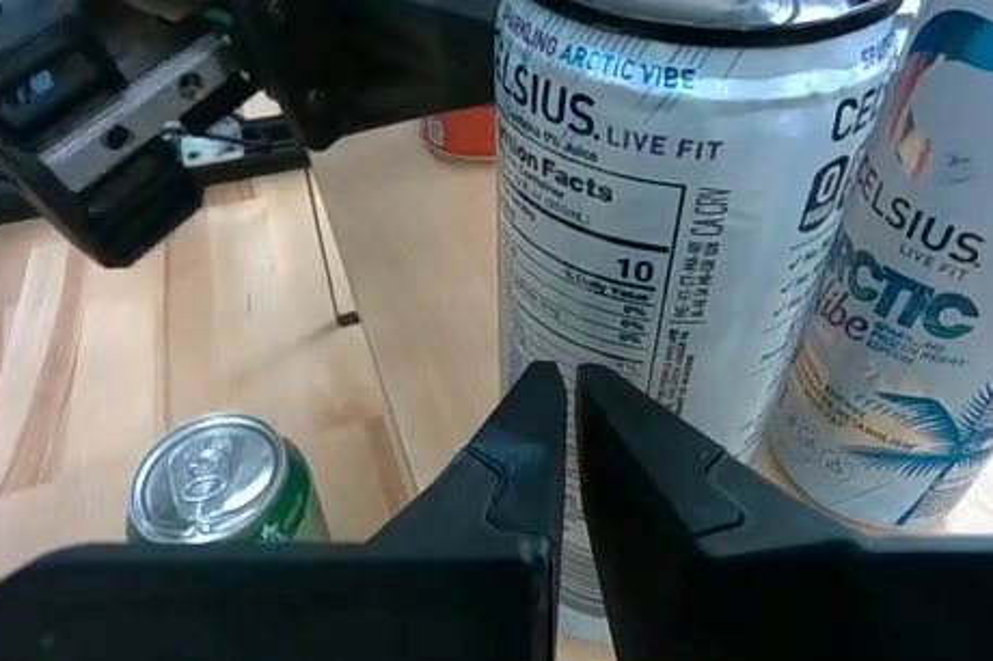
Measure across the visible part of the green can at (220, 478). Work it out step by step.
Physical span ≈ 5.9 cm
Opposite edges: (134, 478), (311, 478)
Apparent span = 311 - 134 = 177 px
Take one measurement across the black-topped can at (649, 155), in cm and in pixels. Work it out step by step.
Physical span ≈ 5.0 cm
Opposite edges: (498, 112), (839, 209)
Apparent span = √((839 - 498)² + (209 - 112)²) = 355 px
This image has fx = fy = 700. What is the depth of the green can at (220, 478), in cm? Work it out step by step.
Depth = focal length × physical span / apparent span = 700 × 5.9 / 177 = 23.3 cm
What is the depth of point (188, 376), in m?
0.440
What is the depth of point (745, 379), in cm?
11.4
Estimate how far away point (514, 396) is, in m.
0.092
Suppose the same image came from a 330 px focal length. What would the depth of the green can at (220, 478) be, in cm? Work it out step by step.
Depth = focal length × physical span / apparent span = 330 × 5.9 / 177 = 11.0 cm
